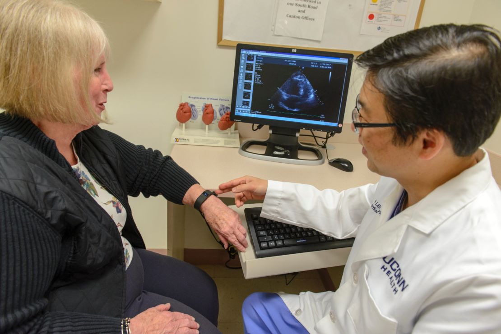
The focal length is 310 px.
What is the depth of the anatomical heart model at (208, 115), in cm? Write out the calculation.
Edge pixels: (208, 103), (208, 125)
Physical size: about 11.0 cm
Apparent size = 125 - 103 = 22 px
Distance from the camera = focal length * physical size / apparent size = 310 * 11.0 / 22 = 155.0 cm
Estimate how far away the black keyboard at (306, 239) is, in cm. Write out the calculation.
Edge pixels: (253, 250), (354, 238)
Physical size: about 32.9 cm
Apparent size = sqrt((354 - 253)^2 + (250 - 238)^2) = 102 px
Distance from the camera = focal length * physical size / apparent size = 310 * 32.9 / 102 = 100.0 cm
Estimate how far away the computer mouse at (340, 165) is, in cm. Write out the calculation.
Edge pixels: (328, 160), (353, 169)
Physical size: about 12.7 cm
Apparent size = sqrt((353 - 328)^2 + (169 - 160)^2) = 27 px
Distance from the camera = focal length * physical size / apparent size = 310 * 12.7 / 27 = 145.8 cm
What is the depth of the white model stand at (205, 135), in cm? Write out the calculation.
Edge pixels: (171, 134), (239, 138)
Physical size: about 34.4 cm
Apparent size = sqrt((239 - 171)^2 + (138 - 134)^2) = 68 px
Distance from the camera = focal length * physical size / apparent size = 310 * 34.4 / 68 = 156.8 cm
